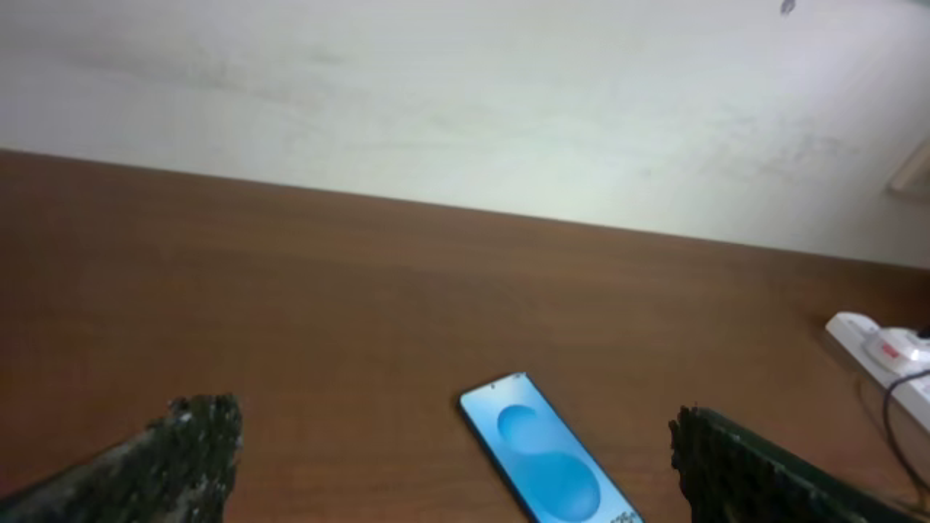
Measure the gap from the fingertips to the phone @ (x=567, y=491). (Unit: inches)
~12.0 inches
